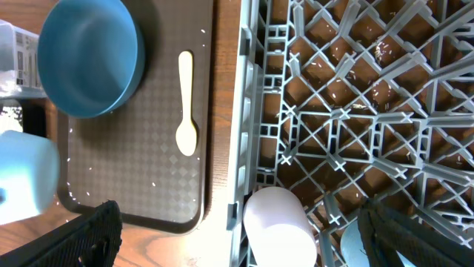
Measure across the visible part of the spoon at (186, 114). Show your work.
Actual size ≈ 16.1 cm
Edge pixels: (186, 51), (186, 155)
Size in pixels = 155 - 51 = 104 px
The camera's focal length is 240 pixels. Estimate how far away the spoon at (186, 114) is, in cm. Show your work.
Depth = focal length * actual size / size in pixels = 240 * 16.1 / 104 = 37.2 cm
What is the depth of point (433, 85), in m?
0.273
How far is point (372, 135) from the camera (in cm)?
29.3
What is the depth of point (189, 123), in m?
0.372
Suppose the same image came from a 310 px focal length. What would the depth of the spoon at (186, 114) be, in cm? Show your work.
Depth = focal length * actual size / size in pixels = 310 * 16.1 / 104 = 48.0 cm
